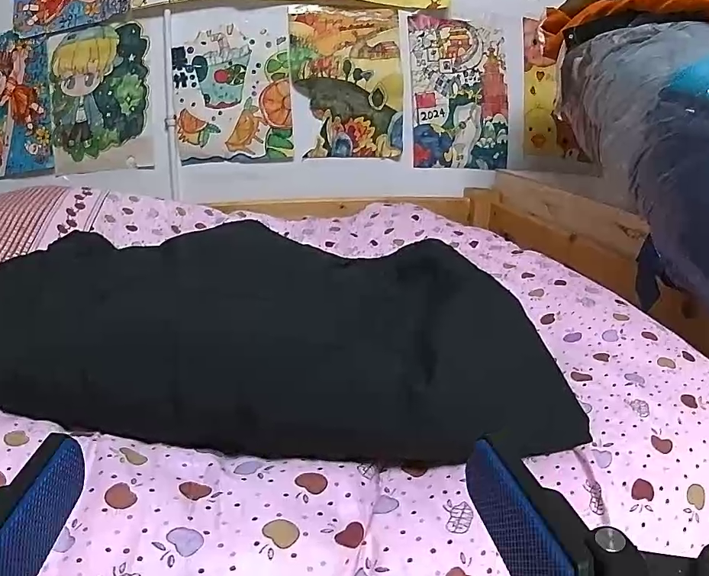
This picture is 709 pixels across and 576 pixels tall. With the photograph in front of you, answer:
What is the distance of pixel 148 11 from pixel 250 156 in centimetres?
42.9

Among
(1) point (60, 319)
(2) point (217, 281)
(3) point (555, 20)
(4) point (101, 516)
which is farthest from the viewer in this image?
(3) point (555, 20)

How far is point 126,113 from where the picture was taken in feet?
3.06

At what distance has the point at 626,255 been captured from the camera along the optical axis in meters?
0.65

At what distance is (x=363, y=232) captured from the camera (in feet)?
2.70

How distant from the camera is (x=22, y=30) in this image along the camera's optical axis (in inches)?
31.32

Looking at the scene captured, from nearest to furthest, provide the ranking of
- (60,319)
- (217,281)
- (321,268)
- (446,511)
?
(446,511)
(60,319)
(217,281)
(321,268)

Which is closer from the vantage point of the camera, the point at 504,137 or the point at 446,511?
the point at 446,511

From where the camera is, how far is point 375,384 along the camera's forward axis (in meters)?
0.29

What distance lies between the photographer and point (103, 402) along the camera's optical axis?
0.27m

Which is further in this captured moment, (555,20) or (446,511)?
(555,20)

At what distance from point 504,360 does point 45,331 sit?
0.33 m

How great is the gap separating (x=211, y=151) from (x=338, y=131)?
29.5 centimetres

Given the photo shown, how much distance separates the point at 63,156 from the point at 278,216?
543mm

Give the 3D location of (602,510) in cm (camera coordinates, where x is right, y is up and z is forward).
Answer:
(15.8, -13.1, 23.6)

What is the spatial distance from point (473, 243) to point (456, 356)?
1.464ft

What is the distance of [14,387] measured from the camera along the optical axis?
26.3cm

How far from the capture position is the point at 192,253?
39.5cm

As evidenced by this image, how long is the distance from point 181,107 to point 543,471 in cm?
99.9

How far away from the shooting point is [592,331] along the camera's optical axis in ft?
1.44

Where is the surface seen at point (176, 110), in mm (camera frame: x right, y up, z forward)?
(-387, 408, 956)

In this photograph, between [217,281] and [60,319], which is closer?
[60,319]

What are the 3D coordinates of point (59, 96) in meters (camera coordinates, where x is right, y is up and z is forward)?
(-0.667, 0.464, 0.879)
